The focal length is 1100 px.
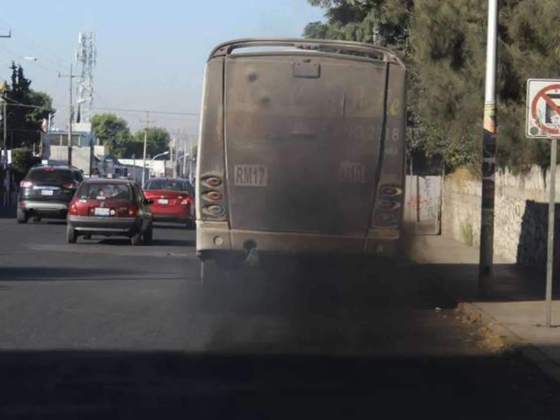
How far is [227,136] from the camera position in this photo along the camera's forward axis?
14.3m

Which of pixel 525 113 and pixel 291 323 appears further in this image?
pixel 525 113

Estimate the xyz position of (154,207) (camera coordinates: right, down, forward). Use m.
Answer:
(-4.17, -0.10, 36.40)

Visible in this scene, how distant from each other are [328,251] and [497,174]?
14.0 metres

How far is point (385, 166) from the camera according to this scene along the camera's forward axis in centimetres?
1431

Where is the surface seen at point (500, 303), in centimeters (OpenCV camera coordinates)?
(316, 134, 1586)

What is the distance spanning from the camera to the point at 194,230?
120ft

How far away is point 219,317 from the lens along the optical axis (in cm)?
1393

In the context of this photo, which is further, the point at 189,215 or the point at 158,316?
the point at 189,215

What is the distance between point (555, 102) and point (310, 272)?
4023 mm

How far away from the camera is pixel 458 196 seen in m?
32.0

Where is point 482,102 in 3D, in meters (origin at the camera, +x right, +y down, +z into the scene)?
(4.07, -2.16, 22.21)

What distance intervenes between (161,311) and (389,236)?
315 centimetres

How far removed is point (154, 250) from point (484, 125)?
37.1 ft

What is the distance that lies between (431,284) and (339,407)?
35.3 feet

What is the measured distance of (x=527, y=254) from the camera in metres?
22.4

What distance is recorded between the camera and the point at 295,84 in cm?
1420

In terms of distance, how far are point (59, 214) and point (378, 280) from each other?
2133cm

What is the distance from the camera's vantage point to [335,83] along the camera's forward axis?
14.2m

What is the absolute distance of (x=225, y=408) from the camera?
8.46 meters

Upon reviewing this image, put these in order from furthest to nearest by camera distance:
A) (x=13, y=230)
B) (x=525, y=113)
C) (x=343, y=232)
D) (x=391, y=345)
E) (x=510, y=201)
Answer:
(x=13, y=230), (x=510, y=201), (x=525, y=113), (x=343, y=232), (x=391, y=345)

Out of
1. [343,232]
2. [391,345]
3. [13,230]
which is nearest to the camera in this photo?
[391,345]
